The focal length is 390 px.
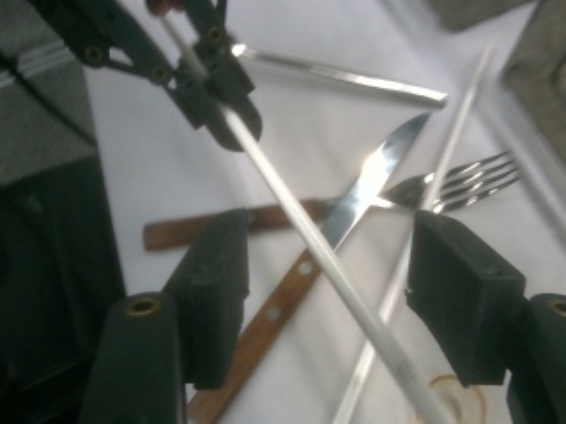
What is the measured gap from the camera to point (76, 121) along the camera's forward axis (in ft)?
3.570

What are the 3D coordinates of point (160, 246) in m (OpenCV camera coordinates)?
(-0.067, 0.019, 0.214)

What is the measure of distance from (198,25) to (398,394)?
183 millimetres

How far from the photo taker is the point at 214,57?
157 millimetres

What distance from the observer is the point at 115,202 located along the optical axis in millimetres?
236

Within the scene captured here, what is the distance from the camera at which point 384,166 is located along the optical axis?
21.6cm

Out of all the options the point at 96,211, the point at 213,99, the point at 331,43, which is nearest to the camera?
the point at 213,99

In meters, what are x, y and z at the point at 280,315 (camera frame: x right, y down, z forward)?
(-0.001, 0.051, 0.189)

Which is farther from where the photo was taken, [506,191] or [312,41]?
[312,41]

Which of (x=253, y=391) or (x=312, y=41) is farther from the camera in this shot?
(x=312, y=41)

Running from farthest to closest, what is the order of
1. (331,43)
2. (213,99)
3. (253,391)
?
(331,43), (253,391), (213,99)

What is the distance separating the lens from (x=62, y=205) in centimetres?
33.1

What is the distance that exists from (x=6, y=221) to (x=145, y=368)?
0.310 m

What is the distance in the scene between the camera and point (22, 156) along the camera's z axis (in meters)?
1.066

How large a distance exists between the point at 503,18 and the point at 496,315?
0.831 feet

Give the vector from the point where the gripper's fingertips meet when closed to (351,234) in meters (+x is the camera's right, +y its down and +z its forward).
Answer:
(0.025, 0.005, 0.097)

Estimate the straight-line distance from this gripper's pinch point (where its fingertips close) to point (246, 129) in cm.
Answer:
7.3

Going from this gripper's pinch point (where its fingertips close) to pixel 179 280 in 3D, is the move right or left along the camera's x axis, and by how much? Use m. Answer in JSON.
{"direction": "left", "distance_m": 0.031}

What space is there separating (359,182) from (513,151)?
3.53 inches

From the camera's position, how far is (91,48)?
13.6cm

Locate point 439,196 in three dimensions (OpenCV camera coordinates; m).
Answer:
(0.085, -0.008, 0.206)

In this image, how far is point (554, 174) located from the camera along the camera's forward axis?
0.204m

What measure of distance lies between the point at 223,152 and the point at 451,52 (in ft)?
0.523

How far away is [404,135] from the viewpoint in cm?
22.1

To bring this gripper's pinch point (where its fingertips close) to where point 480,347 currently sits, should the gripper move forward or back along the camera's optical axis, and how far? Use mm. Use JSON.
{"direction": "back", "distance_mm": 41}

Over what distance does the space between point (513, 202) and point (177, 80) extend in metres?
0.179

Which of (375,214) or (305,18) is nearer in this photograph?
(375,214)
